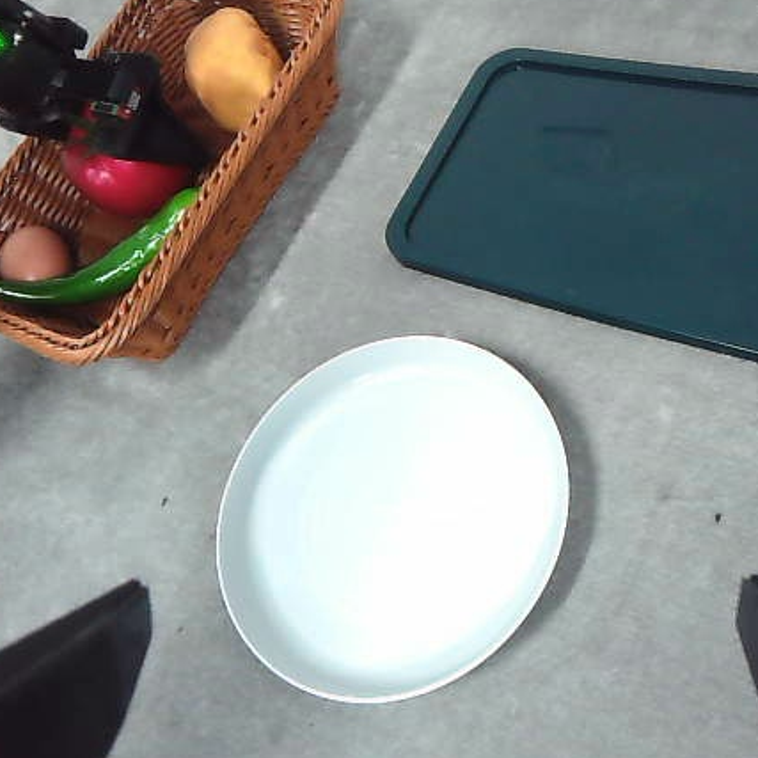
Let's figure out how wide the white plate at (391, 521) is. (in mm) 187 mm
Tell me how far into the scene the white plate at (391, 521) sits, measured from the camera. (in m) 0.405 m
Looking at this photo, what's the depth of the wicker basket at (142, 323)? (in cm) 46.4 cm
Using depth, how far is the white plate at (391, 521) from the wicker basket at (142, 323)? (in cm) 19.1 cm
